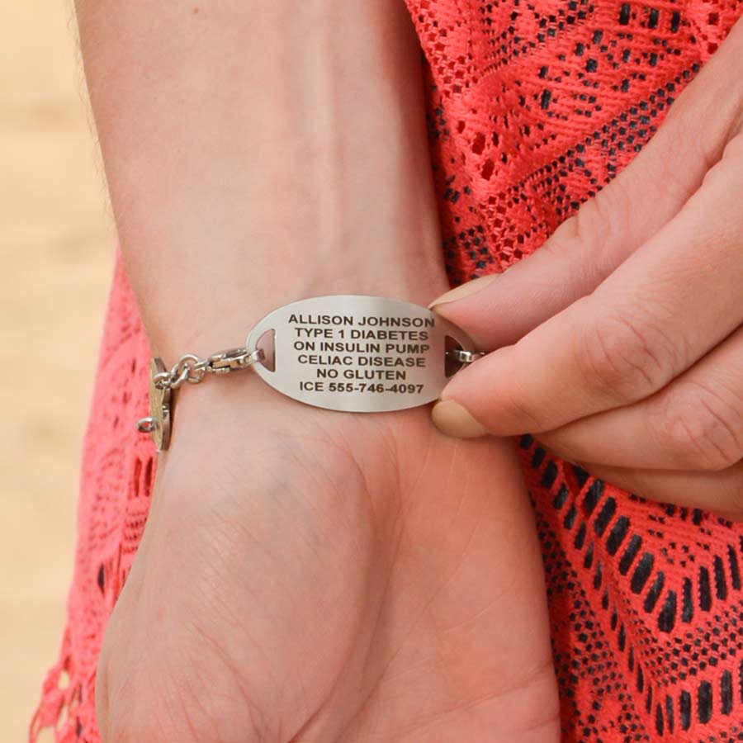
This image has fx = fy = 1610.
From where the picture was taken, the medical id bracelet is about 30 centimeters away.
